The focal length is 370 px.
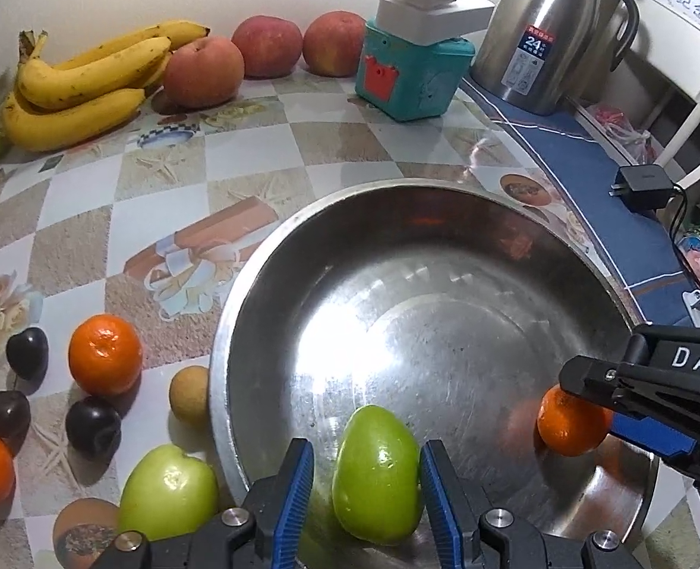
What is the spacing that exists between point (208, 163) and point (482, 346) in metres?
0.217

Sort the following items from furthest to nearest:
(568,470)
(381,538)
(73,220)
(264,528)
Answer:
1. (73,220)
2. (568,470)
3. (381,538)
4. (264,528)

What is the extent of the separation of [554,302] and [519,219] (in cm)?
5.7

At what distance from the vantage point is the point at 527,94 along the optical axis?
39.1cm

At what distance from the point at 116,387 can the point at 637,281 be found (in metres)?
0.384

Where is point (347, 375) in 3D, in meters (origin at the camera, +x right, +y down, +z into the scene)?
(-0.001, 0.043, 0.168)

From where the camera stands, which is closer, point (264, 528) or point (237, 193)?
point (264, 528)

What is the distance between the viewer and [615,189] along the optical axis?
1.092 feet

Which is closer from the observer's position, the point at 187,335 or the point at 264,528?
the point at 264,528

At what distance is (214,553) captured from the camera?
0.057 m

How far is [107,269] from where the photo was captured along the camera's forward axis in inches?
7.09

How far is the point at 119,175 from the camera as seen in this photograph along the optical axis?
0.731ft

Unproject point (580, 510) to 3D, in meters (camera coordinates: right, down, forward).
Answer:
(0.124, 0.114, 0.137)

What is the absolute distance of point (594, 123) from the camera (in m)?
0.465

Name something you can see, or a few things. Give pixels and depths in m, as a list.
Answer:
- wide steel bowl (261, 289): 0.156 m

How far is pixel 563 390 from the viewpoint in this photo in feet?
0.465

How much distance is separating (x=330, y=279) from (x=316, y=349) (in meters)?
0.039

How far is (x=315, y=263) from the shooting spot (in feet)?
0.600
